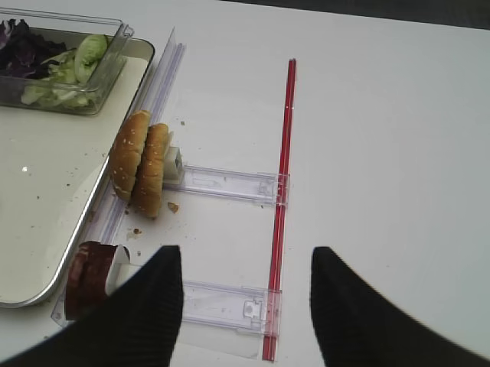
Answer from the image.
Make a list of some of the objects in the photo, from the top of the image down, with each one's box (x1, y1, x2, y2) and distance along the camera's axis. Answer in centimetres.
clear plastic container: [0, 8, 133, 115]; 43.4 cm
purple lettuce: [0, 19, 67, 79]; 46.5 cm
clear plastic dispenser rack: [51, 31, 289, 337]; 32.6 cm
green lettuce: [74, 34, 107, 83]; 45.5 cm
metal tray: [0, 39, 155, 308]; 40.7 cm
red strip: [263, 59, 296, 362]; 31.2 cm
hamburger bun: [108, 110, 151, 203]; 31.5 cm
hamburger bun: [131, 124, 171, 218]; 33.2 cm

